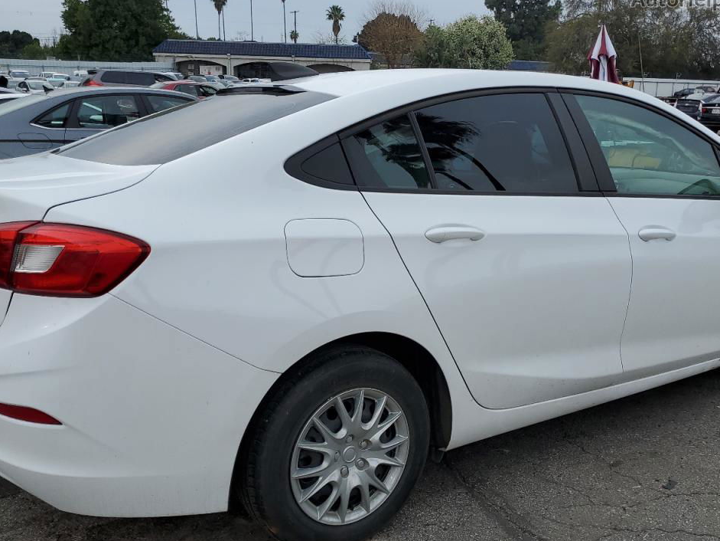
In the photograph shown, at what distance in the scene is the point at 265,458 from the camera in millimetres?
2468

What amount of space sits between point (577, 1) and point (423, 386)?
6515 cm

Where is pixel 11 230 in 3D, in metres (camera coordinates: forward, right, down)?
(2.37, -1.00, -0.11)

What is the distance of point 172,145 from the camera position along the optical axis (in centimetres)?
277

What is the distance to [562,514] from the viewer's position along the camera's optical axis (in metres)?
3.03

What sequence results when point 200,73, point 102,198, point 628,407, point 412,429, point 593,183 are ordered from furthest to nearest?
point 200,73
point 628,407
point 593,183
point 412,429
point 102,198

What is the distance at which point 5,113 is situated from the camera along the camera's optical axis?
8.82m

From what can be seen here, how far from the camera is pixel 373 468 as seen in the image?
275 centimetres

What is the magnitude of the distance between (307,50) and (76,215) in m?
63.7

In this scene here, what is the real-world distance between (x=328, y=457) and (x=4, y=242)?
46.6 inches

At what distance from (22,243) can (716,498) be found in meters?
2.71

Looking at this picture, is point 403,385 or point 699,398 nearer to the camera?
point 403,385

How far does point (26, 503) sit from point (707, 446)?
116 inches

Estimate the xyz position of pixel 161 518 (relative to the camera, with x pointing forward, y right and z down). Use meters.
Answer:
(3.01, -0.74, 0.93)

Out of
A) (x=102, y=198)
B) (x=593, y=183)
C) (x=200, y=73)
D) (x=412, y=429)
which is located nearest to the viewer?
(x=102, y=198)

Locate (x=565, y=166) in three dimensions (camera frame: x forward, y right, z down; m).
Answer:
(3.27, 0.84, -0.42)

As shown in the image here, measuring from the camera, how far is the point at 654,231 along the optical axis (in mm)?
3388

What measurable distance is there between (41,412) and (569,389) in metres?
2.00

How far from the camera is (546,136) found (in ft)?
10.8

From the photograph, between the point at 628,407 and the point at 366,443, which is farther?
the point at 628,407

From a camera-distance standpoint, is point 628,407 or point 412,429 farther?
point 628,407

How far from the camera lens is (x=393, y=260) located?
2.64 meters

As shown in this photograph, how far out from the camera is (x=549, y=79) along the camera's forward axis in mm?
3450
